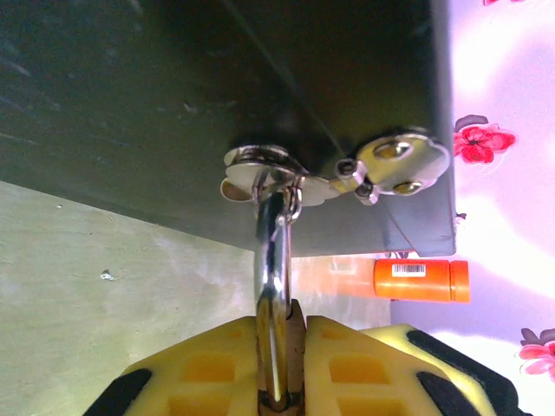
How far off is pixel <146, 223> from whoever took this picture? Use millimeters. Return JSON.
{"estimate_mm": 120}
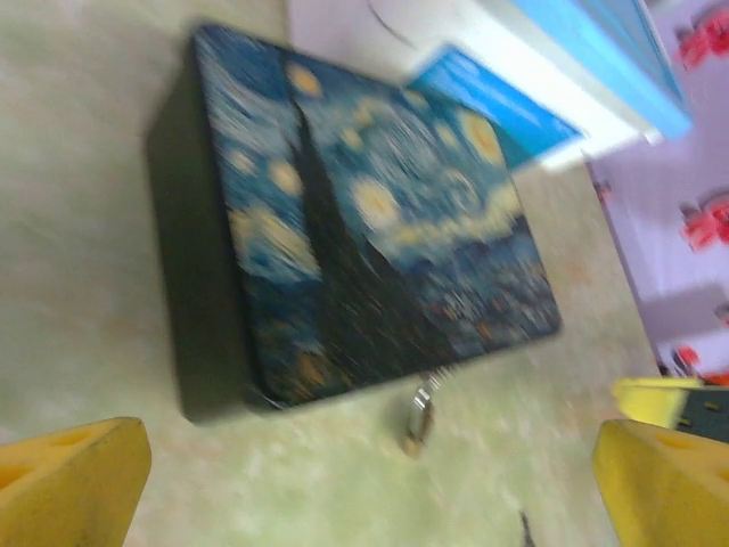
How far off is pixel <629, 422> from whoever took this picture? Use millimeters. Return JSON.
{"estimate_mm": 86}
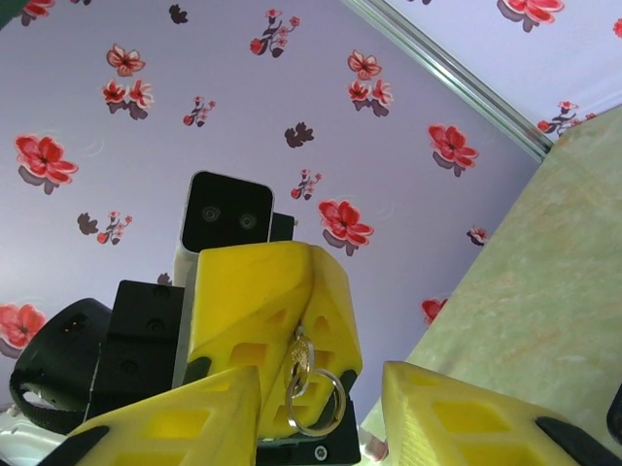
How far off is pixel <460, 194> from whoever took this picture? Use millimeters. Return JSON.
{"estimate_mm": 768}
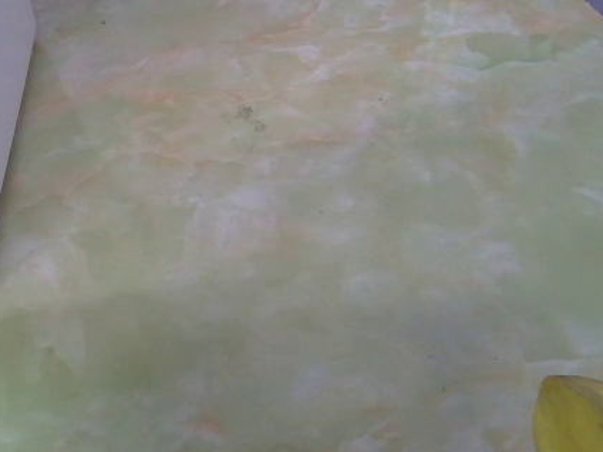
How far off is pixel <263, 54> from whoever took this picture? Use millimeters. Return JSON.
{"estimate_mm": 268}
